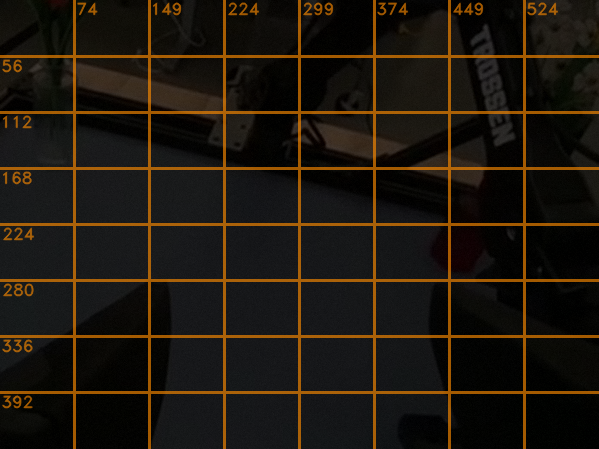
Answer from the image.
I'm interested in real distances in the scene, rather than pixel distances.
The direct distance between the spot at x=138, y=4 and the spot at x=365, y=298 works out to 336.7 centimetres.
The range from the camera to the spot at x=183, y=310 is 55.2 centimetres.
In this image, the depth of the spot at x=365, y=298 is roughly 63.3 centimetres.
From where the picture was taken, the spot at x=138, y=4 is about 344.8 centimetres away.
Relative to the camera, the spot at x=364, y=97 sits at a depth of 306.0 centimetres.
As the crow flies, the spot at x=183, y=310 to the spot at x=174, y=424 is 12.5 centimetres.
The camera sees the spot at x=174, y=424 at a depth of 45.6 centimetres.
